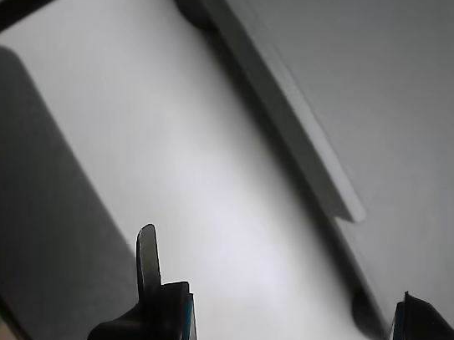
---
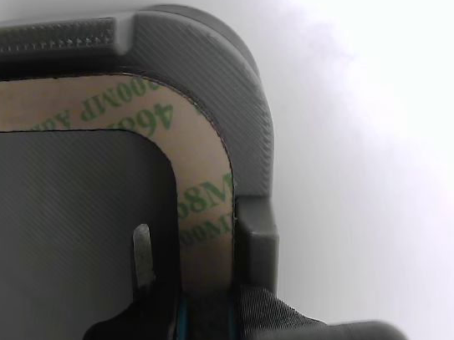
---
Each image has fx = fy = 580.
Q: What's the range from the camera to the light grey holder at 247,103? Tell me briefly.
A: The camera is separated from the light grey holder at 247,103 by 12.9 cm.
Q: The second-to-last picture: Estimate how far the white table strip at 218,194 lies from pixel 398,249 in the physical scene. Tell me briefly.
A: distance from pixel 398,249 to the white table strip at 218,194 is roughly 8.8 cm
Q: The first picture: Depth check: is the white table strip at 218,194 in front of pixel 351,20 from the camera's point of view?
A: Nope.
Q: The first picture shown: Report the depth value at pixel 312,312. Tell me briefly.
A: Pixel 312,312 lies at roughly 28.3 cm from the camera.
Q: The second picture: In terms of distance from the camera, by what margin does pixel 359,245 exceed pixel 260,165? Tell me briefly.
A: The depth of pixel 359,245 exceeds that of pixel 260,165 by 6.6 cm.
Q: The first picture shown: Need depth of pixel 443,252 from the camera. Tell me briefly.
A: The distance from the camera to pixel 443,252 is 24.0 cm.
